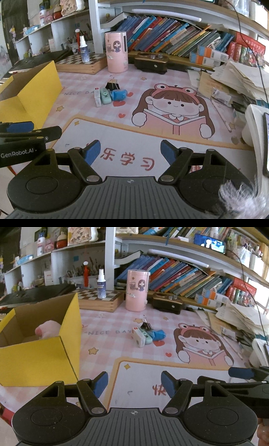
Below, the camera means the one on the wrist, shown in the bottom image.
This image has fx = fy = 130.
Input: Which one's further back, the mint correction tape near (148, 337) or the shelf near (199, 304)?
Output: The shelf.
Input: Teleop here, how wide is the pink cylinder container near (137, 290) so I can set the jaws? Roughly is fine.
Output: ~81 millimeters.
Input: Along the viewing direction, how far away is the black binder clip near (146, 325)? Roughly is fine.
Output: ~361 millimeters.
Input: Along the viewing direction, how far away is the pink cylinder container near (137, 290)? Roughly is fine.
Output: ~432 millimeters.
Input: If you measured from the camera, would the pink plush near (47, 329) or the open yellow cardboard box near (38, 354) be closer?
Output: The open yellow cardboard box.
